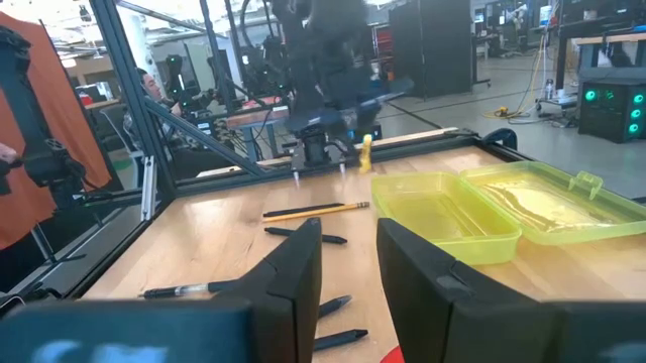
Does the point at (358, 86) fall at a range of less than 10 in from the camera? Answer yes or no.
No.

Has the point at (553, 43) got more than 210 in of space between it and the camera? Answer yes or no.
No.

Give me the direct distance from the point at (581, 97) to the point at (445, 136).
Best guess: 132.4 in.

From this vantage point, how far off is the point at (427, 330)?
I'd say 2.6 in.

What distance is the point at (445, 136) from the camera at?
Close to 31.0 in.

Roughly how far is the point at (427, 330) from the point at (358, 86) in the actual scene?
Best guess: 16.2 in.

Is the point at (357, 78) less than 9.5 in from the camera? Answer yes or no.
No.

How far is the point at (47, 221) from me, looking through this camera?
It's roughly 94.8 in from the lens.

